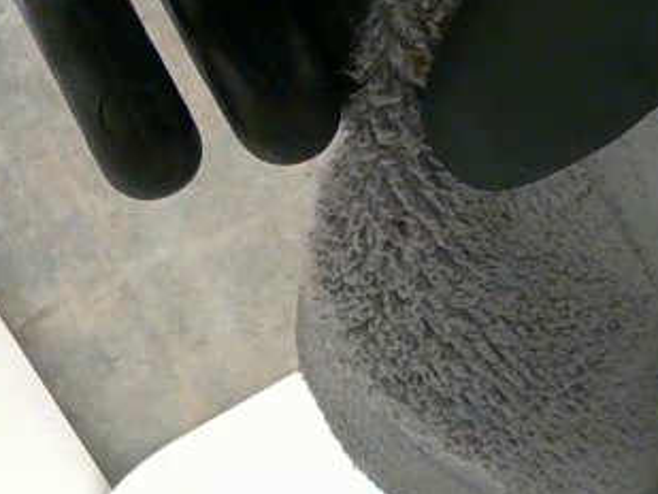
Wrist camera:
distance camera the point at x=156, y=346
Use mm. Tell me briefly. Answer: 666 millimetres or so.
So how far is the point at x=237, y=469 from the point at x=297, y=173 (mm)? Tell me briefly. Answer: About 217 millimetres, straight-line.
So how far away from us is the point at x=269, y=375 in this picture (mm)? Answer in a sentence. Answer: The camera is 669 millimetres from the point at x=269, y=375.
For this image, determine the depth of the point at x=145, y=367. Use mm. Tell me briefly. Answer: Estimated at 670 millimetres.
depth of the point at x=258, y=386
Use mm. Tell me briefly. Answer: Somewhere near 671 millimetres.
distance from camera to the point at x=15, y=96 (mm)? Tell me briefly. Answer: Estimated at 628 millimetres.
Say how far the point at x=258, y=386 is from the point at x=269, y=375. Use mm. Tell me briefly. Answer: Approximately 12 millimetres.
